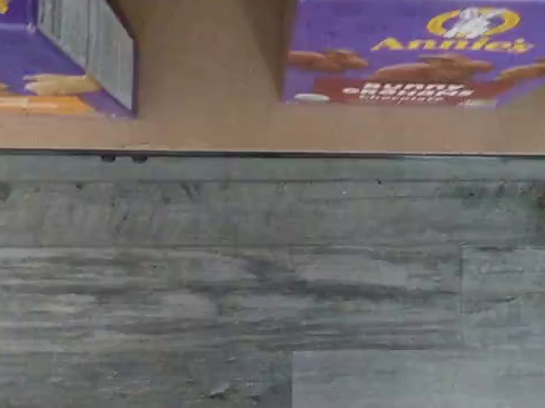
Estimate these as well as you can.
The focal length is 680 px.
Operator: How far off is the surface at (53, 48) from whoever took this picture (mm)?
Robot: 259 mm from the camera.
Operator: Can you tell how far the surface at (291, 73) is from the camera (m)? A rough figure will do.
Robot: That's 0.35 m.
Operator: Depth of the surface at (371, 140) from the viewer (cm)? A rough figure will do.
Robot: 44 cm.
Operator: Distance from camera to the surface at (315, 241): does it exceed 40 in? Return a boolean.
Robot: False
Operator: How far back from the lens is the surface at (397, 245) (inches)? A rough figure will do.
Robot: Its depth is about 20 in.
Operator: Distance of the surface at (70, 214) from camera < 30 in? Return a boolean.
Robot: True
